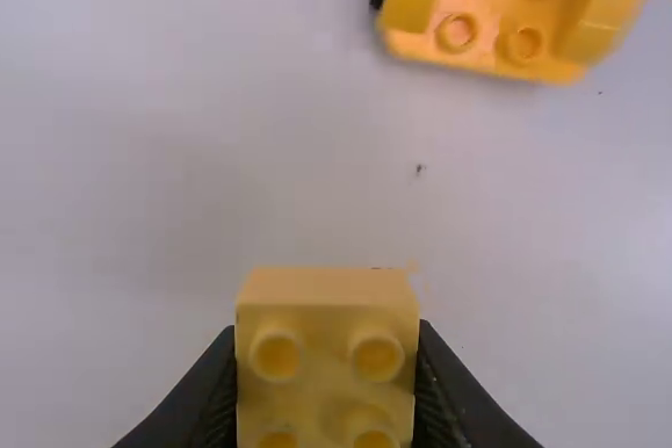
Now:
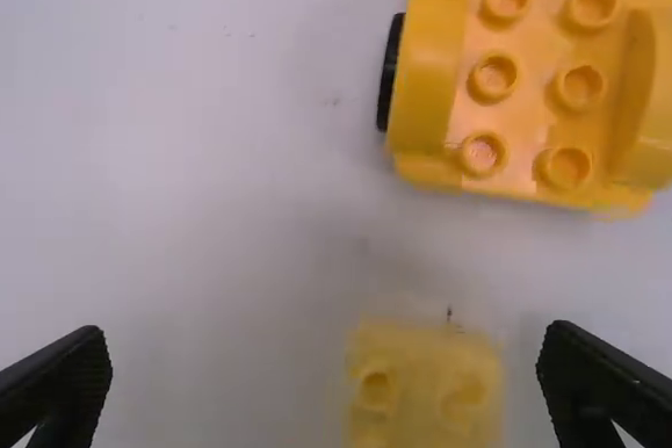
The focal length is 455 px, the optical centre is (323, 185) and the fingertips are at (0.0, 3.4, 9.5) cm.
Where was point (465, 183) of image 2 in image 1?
[443, 58]
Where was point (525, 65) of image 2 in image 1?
out of view
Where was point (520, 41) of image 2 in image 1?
out of view
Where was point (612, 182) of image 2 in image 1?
[557, 58]
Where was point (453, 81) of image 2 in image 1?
out of view
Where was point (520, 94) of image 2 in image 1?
out of view
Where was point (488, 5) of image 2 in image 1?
out of view
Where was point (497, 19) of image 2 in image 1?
out of view
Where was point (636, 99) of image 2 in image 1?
out of view
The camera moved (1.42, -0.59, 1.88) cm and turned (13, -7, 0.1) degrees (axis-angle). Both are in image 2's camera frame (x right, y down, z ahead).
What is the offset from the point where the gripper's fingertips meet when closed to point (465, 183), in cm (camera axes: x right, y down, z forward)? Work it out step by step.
Match in image 1: (443, 58)
Lens distortion: small
With the camera's turn undone = (443, 58) rotated by (-13, 7, -0.1) degrees = (499, 161)
Parallax in x = 499 - 465 = 34 px
Pixels from centre = 499 - 323 = 176 px
Depth = (focal length × move right - pixels from centre × move ahead) / parallax = (455 × 1.42 - 176 × 1.88) / 34 = (646.1 - 330.88) / 34 = 315.22 / 34 = 9.3 cm
Right of the camera = (x - centre x) × depth / focal length = (465 - 323) × 9.3 / 455 = 2.9 cm
Down from the camera = (y - centre y) × depth / focal length = (183 - 185) × 9.3 / 455 = 0.0 cm
From the fingertips = (right, down, depth) - fingertips = (2.9, 0.0, 9.3) - (0.0, 3.4, 9.5) = (2.9, -3.4, -0.2) cm
Between the fingers? no
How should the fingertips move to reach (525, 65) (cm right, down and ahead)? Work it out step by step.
Match in image 1: out of view, so can't triangulate
Estimated depth ≈ 9.0 cm
Right of the camera = (x - centre x) × depth / focal length = (525 - 323) × 9.0 / 455 = 4.0 cm
Down from the camera = (y - centre y) × depth / focal length = (65 - 185) × 9.0 / 455 = -2.4 cm
From the fingertips = (right, down, depth) - fingertips = (4.0, -2.4, 9.0) - (0.0, 3.4, 9.5) = (4.0, -5.8, -0.5) cm
Between the fingers? no
